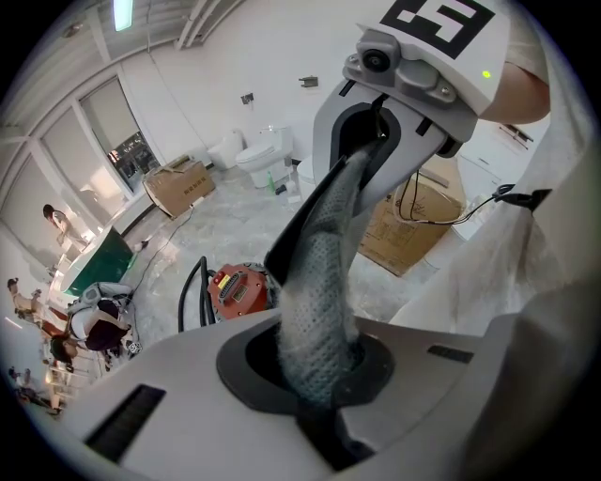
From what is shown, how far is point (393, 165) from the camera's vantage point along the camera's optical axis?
3.03 inches

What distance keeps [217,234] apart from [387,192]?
4.902 feet

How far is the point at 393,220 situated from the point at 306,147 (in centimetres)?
159.2

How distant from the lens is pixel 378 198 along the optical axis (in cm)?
8.9

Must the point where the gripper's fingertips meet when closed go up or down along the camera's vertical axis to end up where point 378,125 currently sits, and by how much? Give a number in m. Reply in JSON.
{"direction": "up", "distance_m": 0.148}

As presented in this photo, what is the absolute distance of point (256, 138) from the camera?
2.096 m

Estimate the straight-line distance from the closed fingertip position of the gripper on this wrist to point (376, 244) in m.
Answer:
0.842

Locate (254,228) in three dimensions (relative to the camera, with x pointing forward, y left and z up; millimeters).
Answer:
(1282, 424, 91)

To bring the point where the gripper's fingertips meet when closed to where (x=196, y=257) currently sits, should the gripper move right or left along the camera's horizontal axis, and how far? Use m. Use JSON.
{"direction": "left", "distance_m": 0.960}

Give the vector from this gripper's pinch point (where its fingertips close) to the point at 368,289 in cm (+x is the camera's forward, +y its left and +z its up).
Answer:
(73.0, -44.0, -28.1)

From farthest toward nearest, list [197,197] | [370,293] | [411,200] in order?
[197,197]
[370,293]
[411,200]

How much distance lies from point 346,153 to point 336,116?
0.100ft

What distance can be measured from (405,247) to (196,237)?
177.9 centimetres

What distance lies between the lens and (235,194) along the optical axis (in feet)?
5.590

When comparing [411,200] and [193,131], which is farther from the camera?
[193,131]

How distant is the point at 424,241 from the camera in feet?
1.801

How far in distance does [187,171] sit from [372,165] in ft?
7.259

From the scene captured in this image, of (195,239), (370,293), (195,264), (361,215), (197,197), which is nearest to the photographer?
(361,215)

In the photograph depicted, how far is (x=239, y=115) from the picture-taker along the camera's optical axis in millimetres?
1886

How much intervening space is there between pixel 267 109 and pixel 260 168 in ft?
3.289

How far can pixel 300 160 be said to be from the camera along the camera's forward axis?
1925 mm

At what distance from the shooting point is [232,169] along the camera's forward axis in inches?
89.15

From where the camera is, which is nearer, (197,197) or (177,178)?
(177,178)

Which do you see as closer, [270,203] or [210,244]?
[210,244]

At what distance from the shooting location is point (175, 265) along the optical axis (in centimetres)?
111.5

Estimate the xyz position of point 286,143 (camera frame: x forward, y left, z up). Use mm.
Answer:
(1529, 154, 1158)

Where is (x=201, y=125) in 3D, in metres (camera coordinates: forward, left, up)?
(1.913, 1.840, 2.126)
